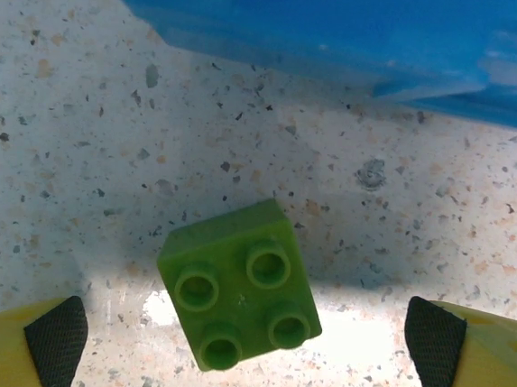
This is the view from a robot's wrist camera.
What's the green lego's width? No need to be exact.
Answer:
0.03 m.
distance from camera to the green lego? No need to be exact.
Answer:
0.08 m.
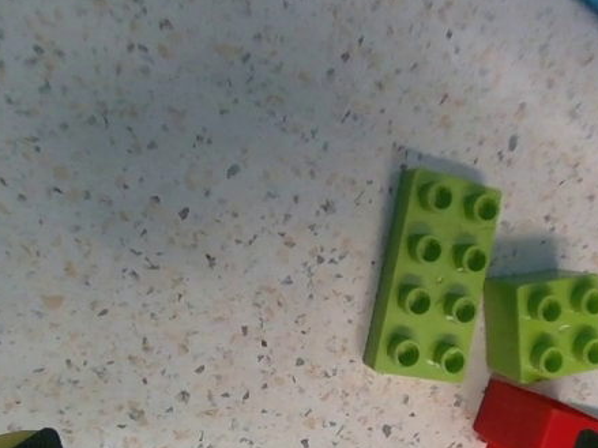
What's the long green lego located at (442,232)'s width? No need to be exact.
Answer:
0.03 m.
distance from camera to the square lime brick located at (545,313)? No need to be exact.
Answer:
0.16 m.
